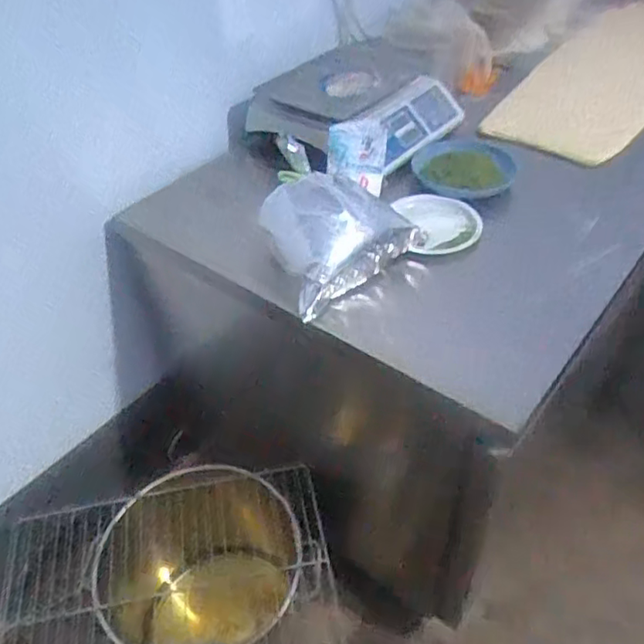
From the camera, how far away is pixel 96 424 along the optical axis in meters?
1.449

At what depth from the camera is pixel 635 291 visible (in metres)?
1.325

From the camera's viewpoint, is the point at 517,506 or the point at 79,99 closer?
the point at 79,99

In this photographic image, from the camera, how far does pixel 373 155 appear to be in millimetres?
1109

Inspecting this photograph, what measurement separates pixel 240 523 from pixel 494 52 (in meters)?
1.250

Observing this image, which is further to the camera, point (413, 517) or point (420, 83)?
point (413, 517)

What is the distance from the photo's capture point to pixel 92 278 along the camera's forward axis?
1394mm

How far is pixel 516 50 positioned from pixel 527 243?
2.447 ft

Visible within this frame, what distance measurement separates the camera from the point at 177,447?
1.576 metres

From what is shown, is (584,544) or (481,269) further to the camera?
(584,544)

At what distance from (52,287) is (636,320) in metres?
1.334

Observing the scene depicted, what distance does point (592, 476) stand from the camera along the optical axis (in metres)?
1.449

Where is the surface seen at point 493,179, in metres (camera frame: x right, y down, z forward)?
(0.316, -0.262, 1.140)

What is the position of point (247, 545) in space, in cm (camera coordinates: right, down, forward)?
(-15.6, 46.7, 129.3)

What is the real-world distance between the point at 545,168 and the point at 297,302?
571mm

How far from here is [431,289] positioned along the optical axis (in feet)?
3.451

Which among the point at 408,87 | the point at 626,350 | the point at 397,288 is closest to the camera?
the point at 397,288

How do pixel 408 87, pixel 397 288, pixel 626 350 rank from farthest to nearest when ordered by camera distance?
pixel 626 350 > pixel 408 87 > pixel 397 288

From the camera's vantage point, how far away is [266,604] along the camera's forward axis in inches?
51.96

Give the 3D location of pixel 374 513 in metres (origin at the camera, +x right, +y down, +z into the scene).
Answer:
(0.131, 0.472, 1.529)

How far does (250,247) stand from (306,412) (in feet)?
2.207

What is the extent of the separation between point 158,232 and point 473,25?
0.796 metres

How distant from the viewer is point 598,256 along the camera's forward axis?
1104mm
